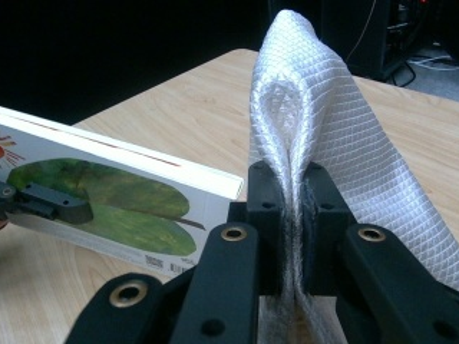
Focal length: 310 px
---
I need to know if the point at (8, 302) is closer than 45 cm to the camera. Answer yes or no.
yes

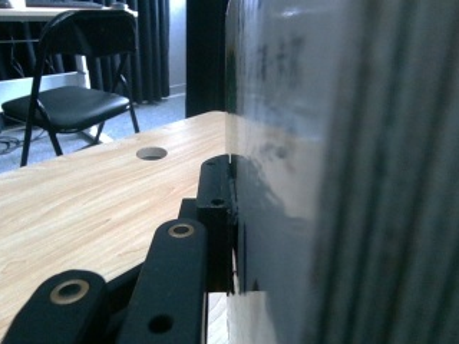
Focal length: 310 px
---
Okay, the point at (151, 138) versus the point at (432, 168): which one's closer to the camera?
Should be the point at (432, 168).

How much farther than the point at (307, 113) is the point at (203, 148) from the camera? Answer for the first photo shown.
It's 33.5 cm deeper.

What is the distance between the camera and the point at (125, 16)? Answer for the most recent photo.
110.2 cm.

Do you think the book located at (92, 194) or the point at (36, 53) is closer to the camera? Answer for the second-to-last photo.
That would be the book located at (92, 194).

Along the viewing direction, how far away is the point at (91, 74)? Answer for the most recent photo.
Its depth is about 199.2 cm.

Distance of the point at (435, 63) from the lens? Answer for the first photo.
169.7 cm.

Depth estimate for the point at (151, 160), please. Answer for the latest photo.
48.8 cm, roughly.

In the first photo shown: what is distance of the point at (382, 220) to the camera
Maybe 14.2 cm.

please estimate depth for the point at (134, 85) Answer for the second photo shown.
Estimated at 233.6 cm.

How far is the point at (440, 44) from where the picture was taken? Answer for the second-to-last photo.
Estimated at 163.6 cm.

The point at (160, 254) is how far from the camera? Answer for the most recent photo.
Somewhere near 6.9 cm.

